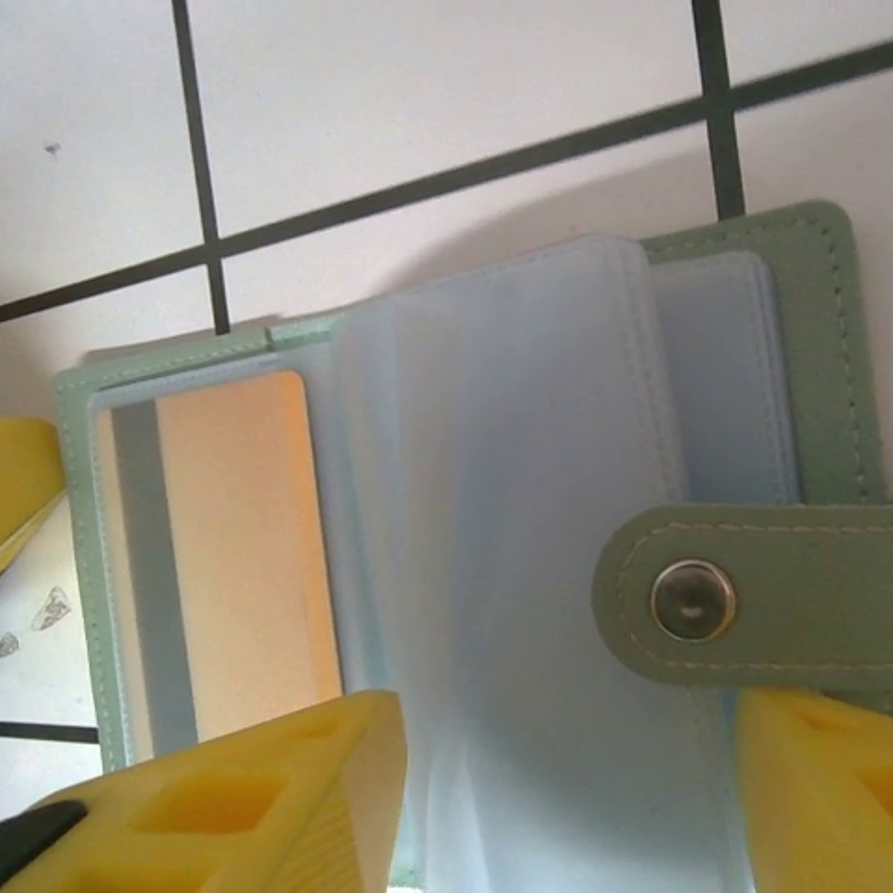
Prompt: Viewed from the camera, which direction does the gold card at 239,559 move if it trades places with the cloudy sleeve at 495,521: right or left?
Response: right

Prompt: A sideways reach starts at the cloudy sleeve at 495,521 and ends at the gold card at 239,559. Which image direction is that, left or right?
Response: left

